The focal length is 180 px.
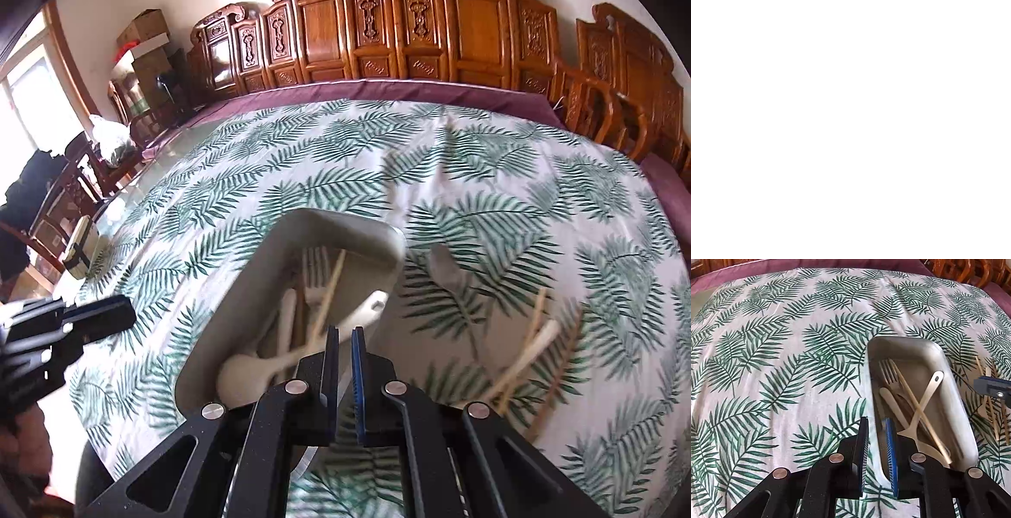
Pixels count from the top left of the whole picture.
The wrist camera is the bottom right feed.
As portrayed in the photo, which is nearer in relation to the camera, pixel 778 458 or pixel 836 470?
pixel 836 470

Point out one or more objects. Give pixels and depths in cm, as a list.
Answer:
- wooden chopstick [923, 410]: 24.3 cm
- fork [888, 368]: 27.5 cm
- pale spoon [982, 411]: 25.3 cm
- grey metal tray [941, 365]: 25.7 cm

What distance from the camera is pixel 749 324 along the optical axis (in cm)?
34.4

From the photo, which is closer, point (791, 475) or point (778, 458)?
point (791, 475)

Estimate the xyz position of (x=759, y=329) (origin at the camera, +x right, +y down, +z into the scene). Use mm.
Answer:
(-195, -117, 335)

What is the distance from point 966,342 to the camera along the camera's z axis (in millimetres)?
350

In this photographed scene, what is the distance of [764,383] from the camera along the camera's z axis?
27.0cm

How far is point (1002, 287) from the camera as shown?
38.18 inches

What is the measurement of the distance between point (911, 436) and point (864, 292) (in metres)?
0.375

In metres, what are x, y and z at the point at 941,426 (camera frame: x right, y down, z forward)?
(0.131, 0.058, 0.242)

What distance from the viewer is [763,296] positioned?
40.7 cm

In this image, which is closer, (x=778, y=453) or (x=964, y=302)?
(x=778, y=453)

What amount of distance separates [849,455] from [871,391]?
0.131 meters

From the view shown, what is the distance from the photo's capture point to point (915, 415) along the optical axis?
23.5cm

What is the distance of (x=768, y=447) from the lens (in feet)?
0.716

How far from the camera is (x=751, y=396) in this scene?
25.6 cm

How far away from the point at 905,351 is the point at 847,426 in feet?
0.486

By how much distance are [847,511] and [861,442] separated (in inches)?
5.76
